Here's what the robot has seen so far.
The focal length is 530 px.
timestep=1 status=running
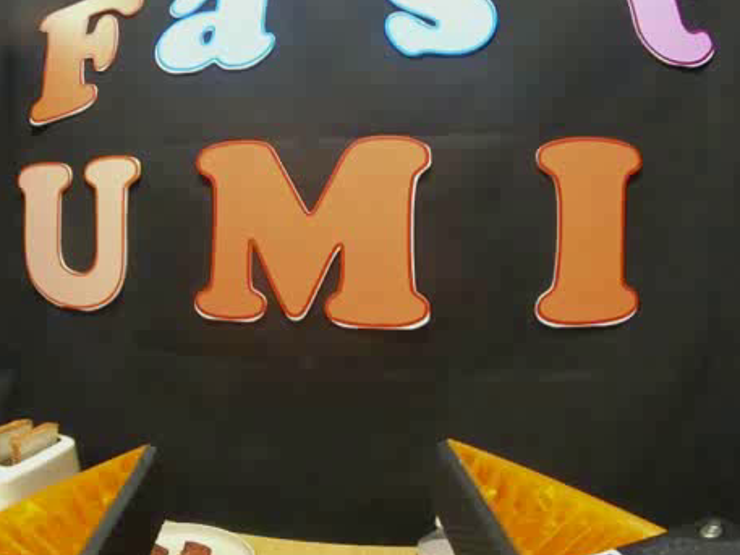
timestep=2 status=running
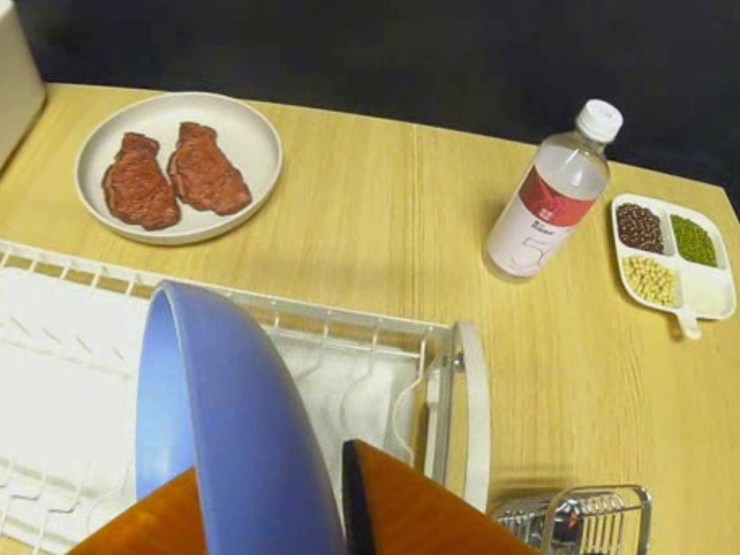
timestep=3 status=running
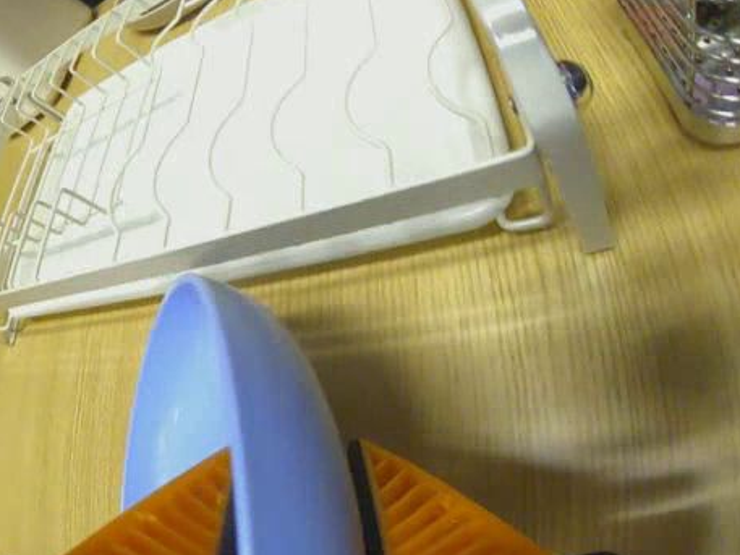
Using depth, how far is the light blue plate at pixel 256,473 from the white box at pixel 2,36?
56.6 cm

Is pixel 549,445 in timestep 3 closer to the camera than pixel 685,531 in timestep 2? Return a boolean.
True

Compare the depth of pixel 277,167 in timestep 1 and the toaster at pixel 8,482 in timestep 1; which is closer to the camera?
The toaster at pixel 8,482 in timestep 1

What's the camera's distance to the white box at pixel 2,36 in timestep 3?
39.5 cm

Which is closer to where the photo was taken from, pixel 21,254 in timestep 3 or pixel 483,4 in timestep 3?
Pixel 483,4 in timestep 3

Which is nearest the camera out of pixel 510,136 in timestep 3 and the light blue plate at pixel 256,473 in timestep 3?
The light blue plate at pixel 256,473 in timestep 3

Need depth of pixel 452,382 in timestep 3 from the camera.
20.4 cm

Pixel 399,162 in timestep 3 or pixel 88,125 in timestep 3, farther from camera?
Pixel 88,125 in timestep 3

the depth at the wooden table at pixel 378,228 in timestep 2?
46.3 cm

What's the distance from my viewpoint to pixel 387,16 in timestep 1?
67.7 cm

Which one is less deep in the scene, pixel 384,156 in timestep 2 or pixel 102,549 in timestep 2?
Pixel 102,549 in timestep 2

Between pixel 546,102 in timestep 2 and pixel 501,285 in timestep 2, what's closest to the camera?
Pixel 501,285 in timestep 2

